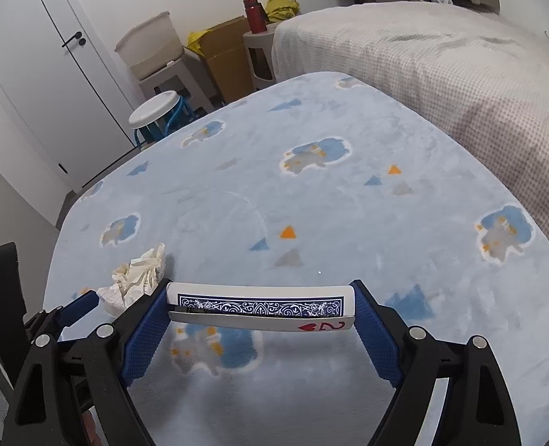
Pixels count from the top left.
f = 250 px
Which is the more distant of the spot at pixel column 235, row 313 and the spot at pixel column 303, row 241? Answer in a sentence.
Answer: The spot at pixel column 303, row 241 is more distant.
Work out how far the spot at pixel column 334, row 87 is from the camera's viewpoint. Answer in a sentence.
Answer: Its depth is about 37.6 cm.
hey which is further back, the spot at pixel column 460, row 180 or the spot at pixel column 154, row 297
Answer in a sentence.
Answer: The spot at pixel column 460, row 180 is farther.
